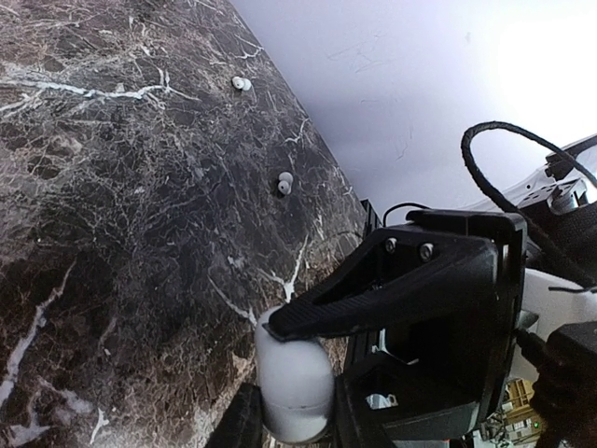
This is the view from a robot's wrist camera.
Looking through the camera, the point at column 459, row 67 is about 561 millimeters away.
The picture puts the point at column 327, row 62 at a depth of 631 millimeters.
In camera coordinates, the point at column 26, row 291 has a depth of 107 millimeters.
